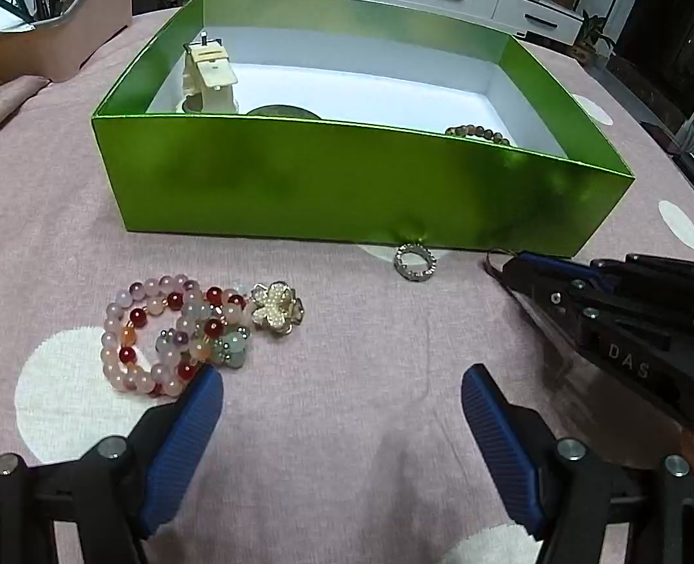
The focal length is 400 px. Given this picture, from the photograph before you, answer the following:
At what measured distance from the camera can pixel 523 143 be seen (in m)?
0.288

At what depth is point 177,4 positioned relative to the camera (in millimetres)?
1399

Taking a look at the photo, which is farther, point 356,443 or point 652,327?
point 356,443

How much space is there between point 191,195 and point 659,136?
96.03 inches

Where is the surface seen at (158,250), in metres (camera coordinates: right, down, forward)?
(-0.096, -0.015, 0.187)

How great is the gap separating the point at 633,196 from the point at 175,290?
1.279 ft

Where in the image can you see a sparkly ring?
[416, 262]

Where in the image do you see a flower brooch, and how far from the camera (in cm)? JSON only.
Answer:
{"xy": [277, 307], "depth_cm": 16.7}

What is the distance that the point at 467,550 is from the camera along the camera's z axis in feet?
0.426

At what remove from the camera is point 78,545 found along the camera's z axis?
10.2 cm

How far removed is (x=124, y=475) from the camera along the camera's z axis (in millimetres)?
66

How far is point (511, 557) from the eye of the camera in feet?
0.421

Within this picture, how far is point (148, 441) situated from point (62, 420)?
0.095m

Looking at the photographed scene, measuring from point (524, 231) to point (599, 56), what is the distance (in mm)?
2918

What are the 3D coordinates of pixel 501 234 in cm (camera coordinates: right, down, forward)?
(8.7, -2.6, 21.0)

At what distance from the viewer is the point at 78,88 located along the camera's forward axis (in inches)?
10.32

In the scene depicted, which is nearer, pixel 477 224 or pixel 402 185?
pixel 402 185

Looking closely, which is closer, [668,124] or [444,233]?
[444,233]

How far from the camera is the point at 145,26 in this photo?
344 mm
